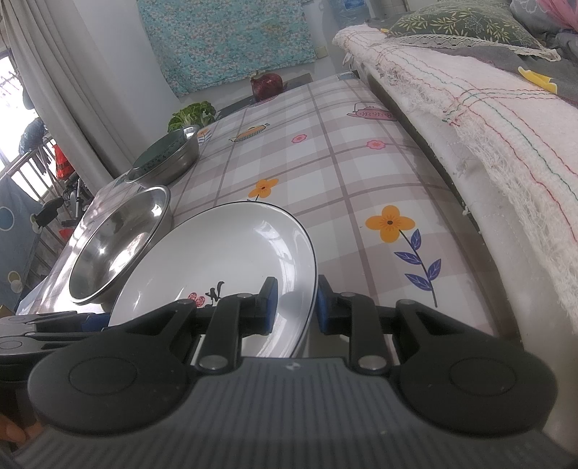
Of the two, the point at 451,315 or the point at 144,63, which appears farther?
the point at 144,63

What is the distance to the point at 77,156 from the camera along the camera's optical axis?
134.3cm

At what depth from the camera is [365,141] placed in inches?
11.16

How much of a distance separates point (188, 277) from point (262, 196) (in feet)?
0.381

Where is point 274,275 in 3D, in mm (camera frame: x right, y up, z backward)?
(-11, -35, -168)

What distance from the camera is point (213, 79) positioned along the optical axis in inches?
76.41

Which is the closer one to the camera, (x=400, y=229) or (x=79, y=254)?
(x=400, y=229)

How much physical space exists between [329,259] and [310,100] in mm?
358

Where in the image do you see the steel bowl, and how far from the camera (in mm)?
(119, 245), 334 mm

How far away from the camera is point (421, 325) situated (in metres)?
0.069

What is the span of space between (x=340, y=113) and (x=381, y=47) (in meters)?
0.160

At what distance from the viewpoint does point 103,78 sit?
54.32 inches

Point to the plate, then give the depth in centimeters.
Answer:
[224, 252], 20.0 centimeters

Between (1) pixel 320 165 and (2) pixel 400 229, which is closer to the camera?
(2) pixel 400 229

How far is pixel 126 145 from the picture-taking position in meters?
1.702

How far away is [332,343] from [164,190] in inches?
10.86

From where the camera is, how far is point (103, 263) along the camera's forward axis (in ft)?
1.042

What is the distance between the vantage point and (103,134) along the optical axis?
1474mm

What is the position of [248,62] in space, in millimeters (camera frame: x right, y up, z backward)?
(-345, 1248, -1866)
